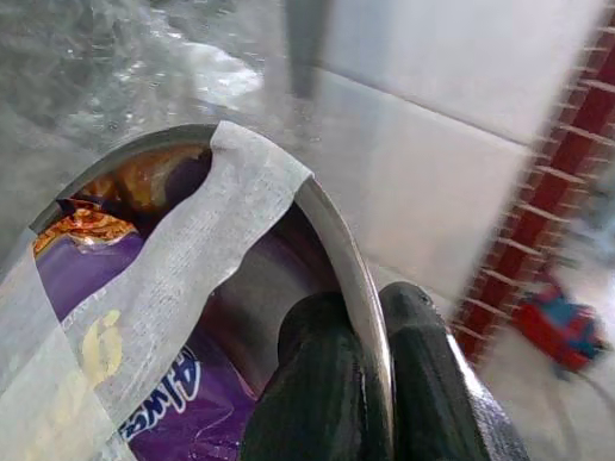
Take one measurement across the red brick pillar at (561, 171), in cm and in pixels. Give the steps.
True span ≈ 7.1 cm
Edge pixels: (532, 156), (588, 186)
Apparent span = √((588 - 532)² + (186 - 156)²) = 64 px
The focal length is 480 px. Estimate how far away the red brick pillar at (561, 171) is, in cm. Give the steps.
Depth = focal length · true span / apparent span = 480 · 7.1 / 64 = 53.2 cm
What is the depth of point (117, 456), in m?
0.094
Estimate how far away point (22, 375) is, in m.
0.113
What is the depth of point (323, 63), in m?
0.652
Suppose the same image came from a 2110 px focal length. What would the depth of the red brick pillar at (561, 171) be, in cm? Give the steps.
Depth = focal length · true span / apparent span = 2110 · 7.1 / 64 = 234.1 cm
